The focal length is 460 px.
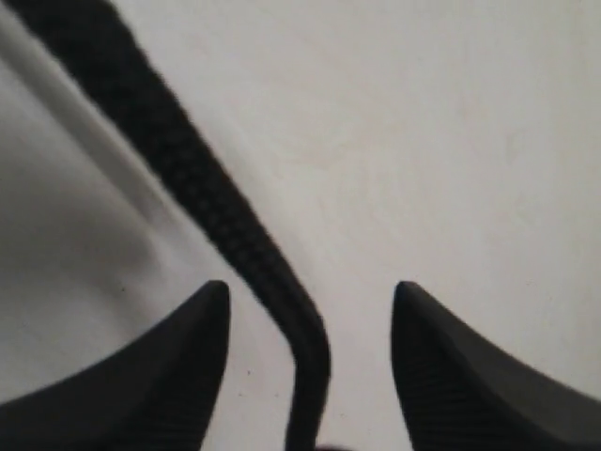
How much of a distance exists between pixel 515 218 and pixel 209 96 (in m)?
0.195

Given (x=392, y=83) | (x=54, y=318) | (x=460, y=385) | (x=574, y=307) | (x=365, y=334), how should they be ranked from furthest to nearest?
(x=574, y=307) → (x=365, y=334) → (x=392, y=83) → (x=54, y=318) → (x=460, y=385)

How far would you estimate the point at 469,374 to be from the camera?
0.074 m

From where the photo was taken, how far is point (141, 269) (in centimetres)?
13.8

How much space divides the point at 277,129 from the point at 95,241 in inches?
2.51

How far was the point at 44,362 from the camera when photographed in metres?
0.130

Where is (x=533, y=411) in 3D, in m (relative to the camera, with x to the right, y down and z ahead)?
(0.031, 0.027, 0.062)

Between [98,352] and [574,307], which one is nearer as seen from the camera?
[98,352]

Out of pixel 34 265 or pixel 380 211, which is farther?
pixel 380 211

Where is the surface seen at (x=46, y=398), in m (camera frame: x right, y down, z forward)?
(-0.034, 0.026, 0.063)

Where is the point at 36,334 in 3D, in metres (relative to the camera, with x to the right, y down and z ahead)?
(-0.071, 0.034, 0.126)

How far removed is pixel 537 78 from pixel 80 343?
22.5 centimetres

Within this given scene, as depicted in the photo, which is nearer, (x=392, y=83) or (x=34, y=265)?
(x=34, y=265)

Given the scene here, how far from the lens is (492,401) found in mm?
65

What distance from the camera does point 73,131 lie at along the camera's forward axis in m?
0.116

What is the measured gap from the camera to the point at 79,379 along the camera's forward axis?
0.070 metres

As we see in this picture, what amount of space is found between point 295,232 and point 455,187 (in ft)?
0.299

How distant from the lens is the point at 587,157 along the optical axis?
0.286 m

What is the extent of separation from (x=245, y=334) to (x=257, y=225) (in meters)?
0.043

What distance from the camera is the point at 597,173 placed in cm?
30.2

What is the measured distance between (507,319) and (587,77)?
15.0 centimetres

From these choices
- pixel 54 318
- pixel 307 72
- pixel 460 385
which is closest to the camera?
pixel 460 385

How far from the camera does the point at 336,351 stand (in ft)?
0.670
